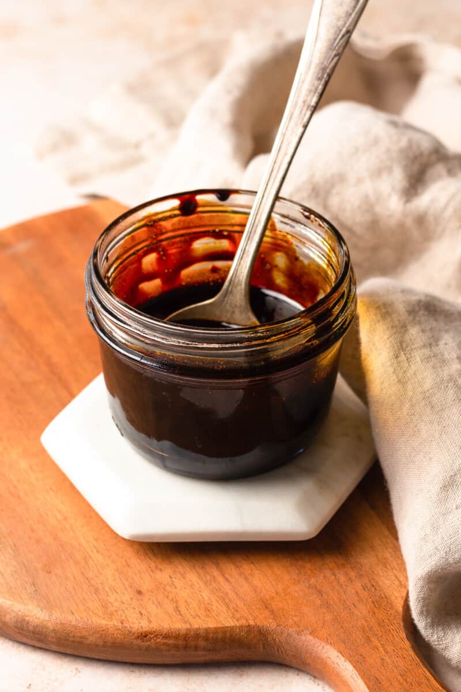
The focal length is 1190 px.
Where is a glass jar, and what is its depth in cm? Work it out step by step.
Pixel: (212, 364)
Edges: (206, 191), (233, 476)
Apparent size = sqrt((233 - 206)^2 + (476 - 191)^2) = 286 px
True size: about 8.8 cm
Depth = focal length * true size / apparent size = 1190 * 8.8 / 286 = 36.6 cm
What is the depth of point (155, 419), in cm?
36.2
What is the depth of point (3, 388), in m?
0.427
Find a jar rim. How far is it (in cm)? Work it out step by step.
Pixel: (211, 333)
Edges: (89, 293), (346, 279)
Apparent size = sqrt((346 - 89)^2 + (293 - 279)^2) = 257 px
True size: about 7.5 cm
Depth = focal length * true size / apparent size = 1190 * 7.5 / 257 = 34.7 cm
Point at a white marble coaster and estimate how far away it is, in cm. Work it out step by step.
Pixel: (210, 499)
Edges: (52, 458), (356, 483)
Apparent size = sqrt((356 - 52)^2 + (483 - 458)^2) = 305 px
True size: about 9.7 cm
Depth = focal length * true size / apparent size = 1190 * 9.7 / 305 = 37.8 cm
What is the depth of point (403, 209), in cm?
45.0
